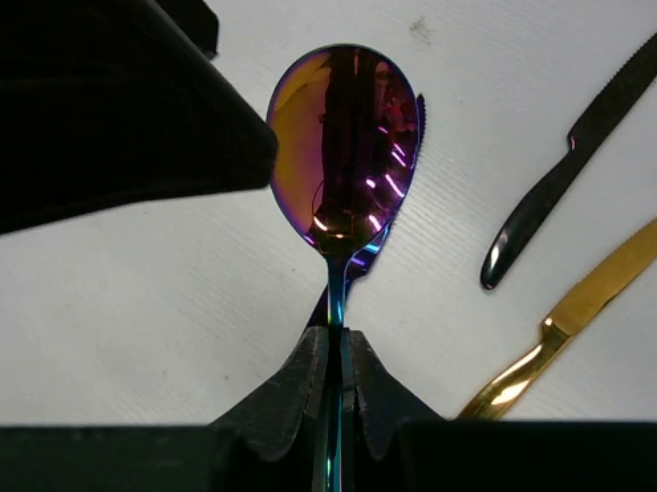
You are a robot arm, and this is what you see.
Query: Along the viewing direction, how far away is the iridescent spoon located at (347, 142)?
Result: Somewhere near 5.0 in.
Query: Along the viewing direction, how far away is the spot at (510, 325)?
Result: Somewhere near 11.2 in.
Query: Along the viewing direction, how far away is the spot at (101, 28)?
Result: Somewhere near 3.0 in.
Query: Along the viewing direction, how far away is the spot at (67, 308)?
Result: Somewhere near 13.0 in.
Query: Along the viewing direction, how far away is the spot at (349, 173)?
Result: Somewhere near 5.2 in.
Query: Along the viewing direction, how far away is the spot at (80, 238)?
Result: Somewhere near 13.3 in.
